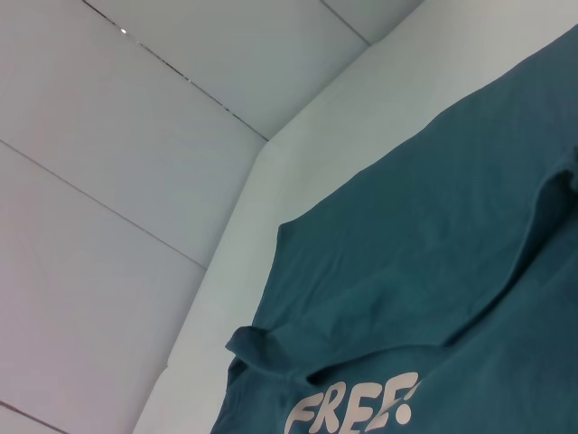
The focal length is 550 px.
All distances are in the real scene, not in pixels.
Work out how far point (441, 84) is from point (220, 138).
about 0.687 metres
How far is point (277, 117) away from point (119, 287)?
about 0.547 metres
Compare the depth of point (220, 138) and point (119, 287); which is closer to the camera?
point (119, 287)
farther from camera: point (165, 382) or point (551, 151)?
point (165, 382)
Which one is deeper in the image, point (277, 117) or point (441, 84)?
point (277, 117)
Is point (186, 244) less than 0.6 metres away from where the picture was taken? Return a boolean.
false
